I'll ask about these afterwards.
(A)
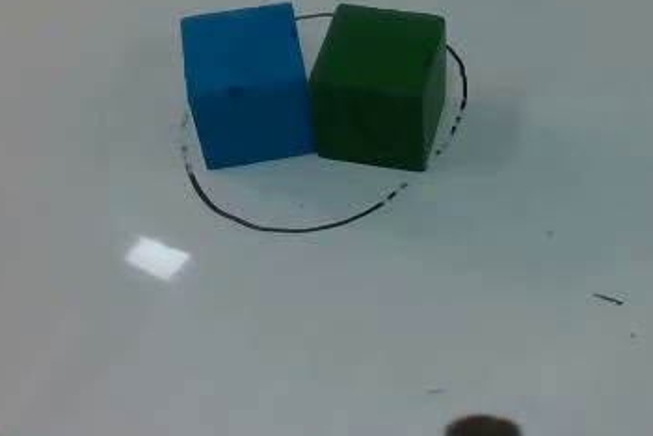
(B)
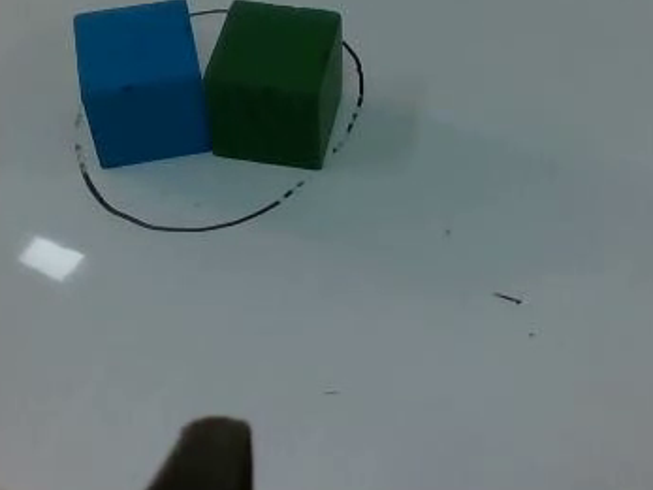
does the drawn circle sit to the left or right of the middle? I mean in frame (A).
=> right
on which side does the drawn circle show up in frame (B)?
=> left
